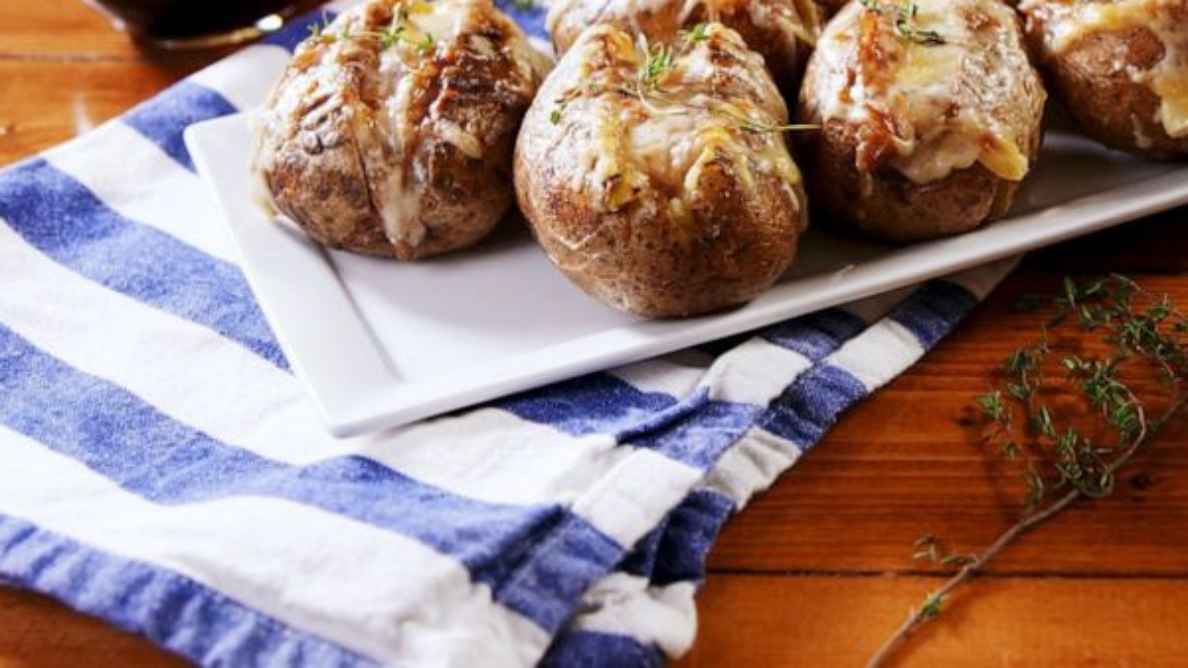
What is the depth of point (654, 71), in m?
0.810
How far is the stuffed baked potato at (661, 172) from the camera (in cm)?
79.6
